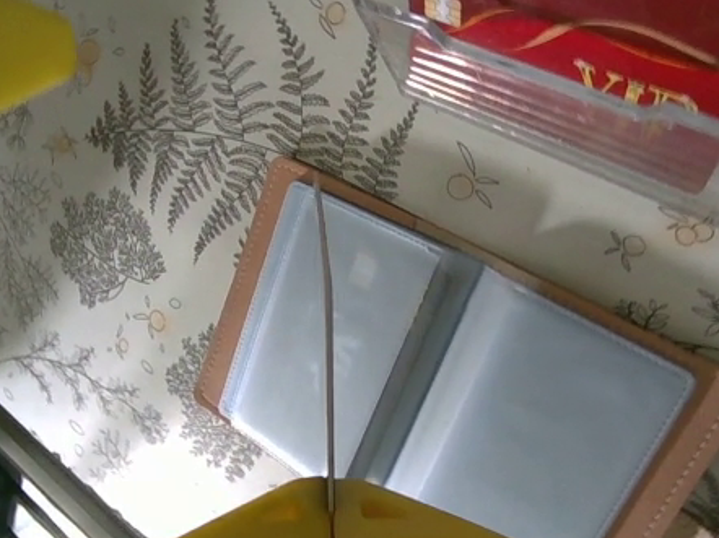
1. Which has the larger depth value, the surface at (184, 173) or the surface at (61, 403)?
surface at (61, 403)
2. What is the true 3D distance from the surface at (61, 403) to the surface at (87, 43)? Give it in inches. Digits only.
6.8
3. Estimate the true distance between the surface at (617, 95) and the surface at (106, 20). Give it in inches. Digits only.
8.4
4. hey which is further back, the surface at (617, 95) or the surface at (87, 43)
surface at (87, 43)
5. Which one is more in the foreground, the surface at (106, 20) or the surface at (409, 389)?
surface at (409, 389)
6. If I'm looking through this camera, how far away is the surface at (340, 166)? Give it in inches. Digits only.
8.6
